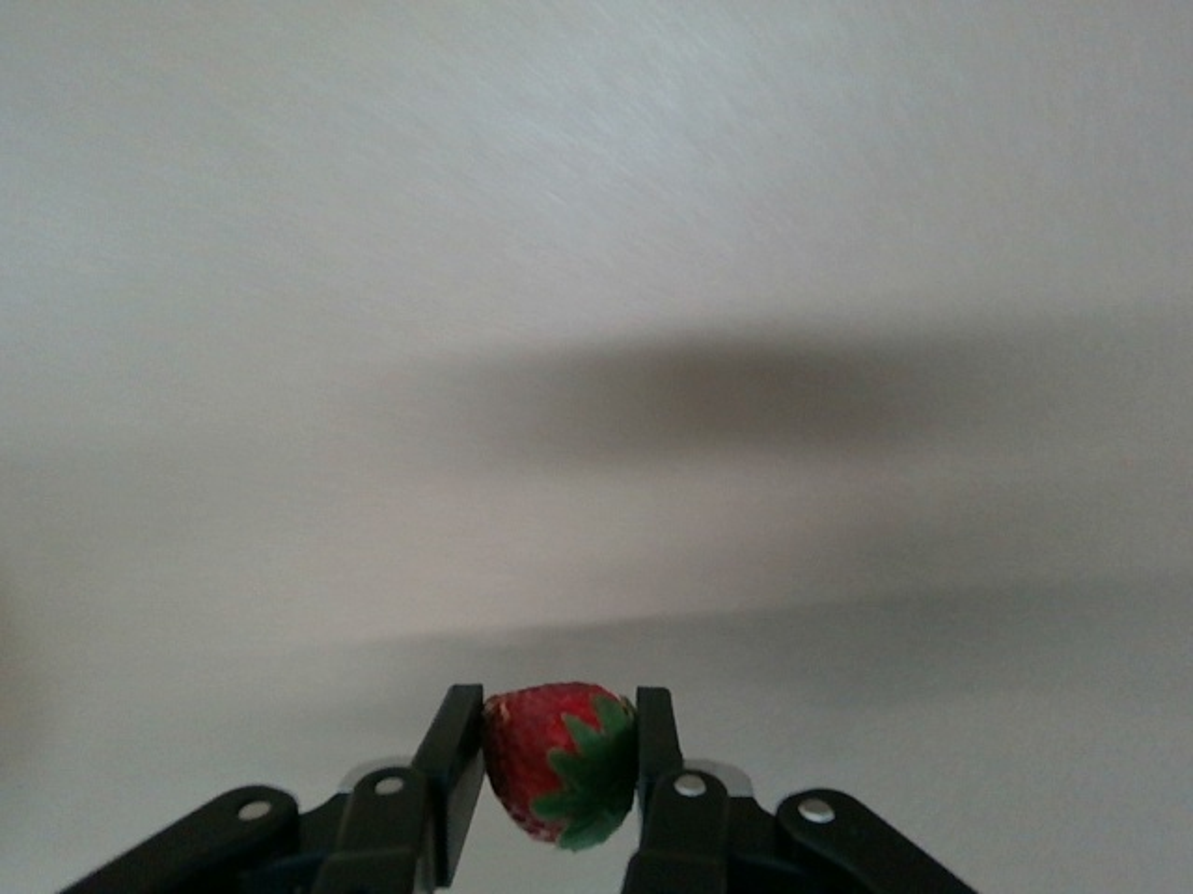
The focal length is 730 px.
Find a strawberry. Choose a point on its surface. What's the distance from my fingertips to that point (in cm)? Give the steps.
Where the fingertips would meet: pixel (556, 728), depth ≈ 16.4 cm
Strawberry: pixel (562, 760), depth ≈ 13.1 cm
Forward = object depth - fingertip depth = 13.1 - 16.4 = -3.3 cm
Right of the fingertips ≈ 0.3 cm
Down from the fingertips ≈ -0.7 cm
Distance = √(forward² + right² + down²) = √((-3.3)² + 0.3² + (-0.7)²) = 3.4 cm
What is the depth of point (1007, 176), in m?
0.147
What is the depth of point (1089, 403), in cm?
15.8
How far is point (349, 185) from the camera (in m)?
0.166
